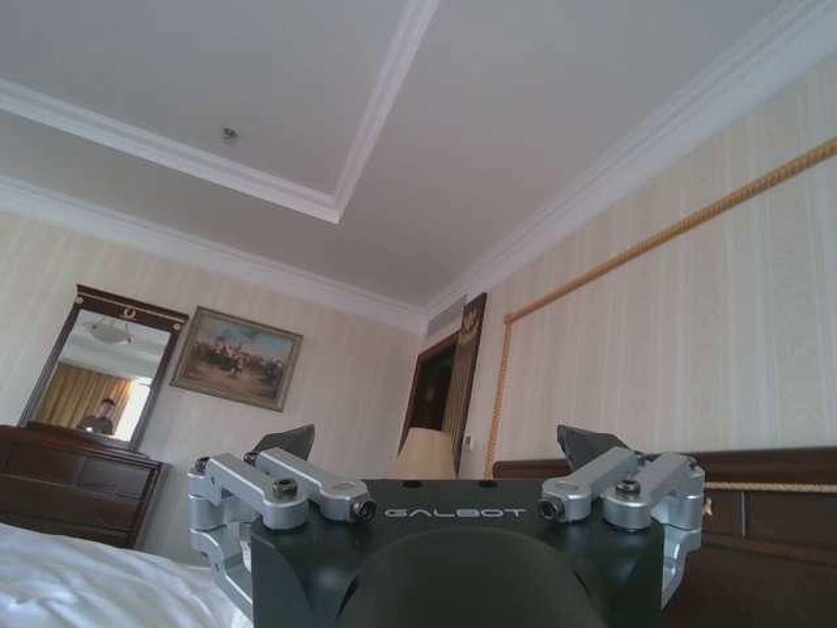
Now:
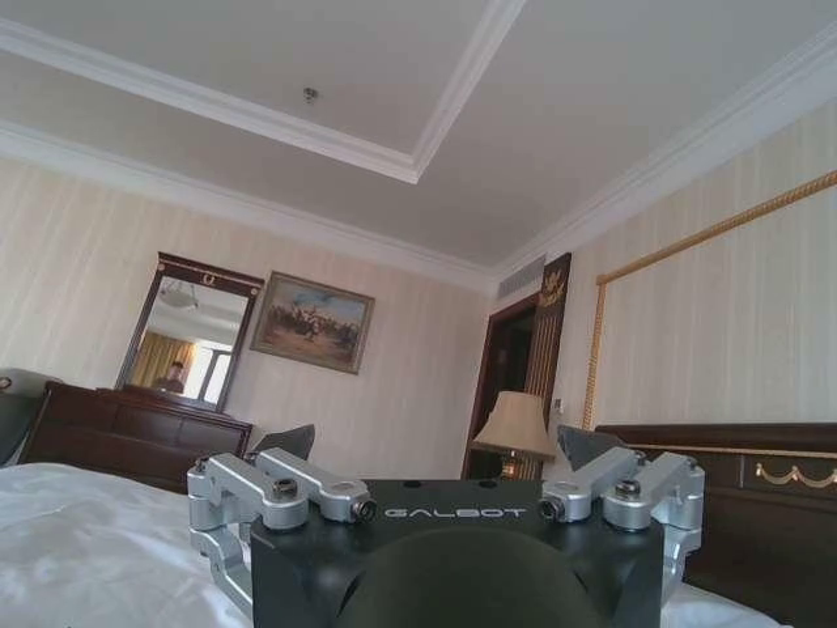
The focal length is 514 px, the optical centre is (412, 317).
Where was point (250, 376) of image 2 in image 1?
[168, 412]
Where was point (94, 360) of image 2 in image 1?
[1, 395]
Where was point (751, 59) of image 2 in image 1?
[621, 117]
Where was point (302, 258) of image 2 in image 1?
[230, 294]
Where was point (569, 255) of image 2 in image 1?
[485, 295]
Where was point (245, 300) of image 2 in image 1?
[167, 335]
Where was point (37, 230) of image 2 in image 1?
out of view
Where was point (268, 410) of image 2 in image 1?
[185, 447]
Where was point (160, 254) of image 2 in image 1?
[78, 287]
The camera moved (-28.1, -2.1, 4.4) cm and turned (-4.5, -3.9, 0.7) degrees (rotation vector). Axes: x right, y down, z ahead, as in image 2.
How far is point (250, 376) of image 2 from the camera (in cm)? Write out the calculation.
In image 1: (168, 412)
Lens distortion: small
Without the rotation = (168, 412) rotated by (4.5, 3.9, -0.7) degrees = (213, 371)
Disparity in x = 213 - 250 = -37 px
Pixels from centre = 213 - 412 = -199 px
Depth = (focal length × move right - pixels from centre × move ahead) / disparity = (514 × (-28.1) - (-199) × 4.4) / (-37) = (-14443.4 - (-875.6)) / (-37) = -13567.8 / (-37) = 366.7 cm
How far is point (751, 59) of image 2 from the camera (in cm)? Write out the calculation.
In image 1: (621, 117)
Lens distortion: small
Without the rotation = (621, 117) rotated by (4.5, 3.9, -0.7) degrees = (669, 59)
Disparity in x = 669 - 751 = -82 px
Pixels from centre = 669 - 412 = 257 px
Depth = (focal length × move right - pixels from centre × move ahead) / disparity = (514 × (-28.1) - 257 × 4.4) / (-82) = (-14443.4 - 1130.8) / (-82) = -15574.2 / (-82) = 189.9 cm
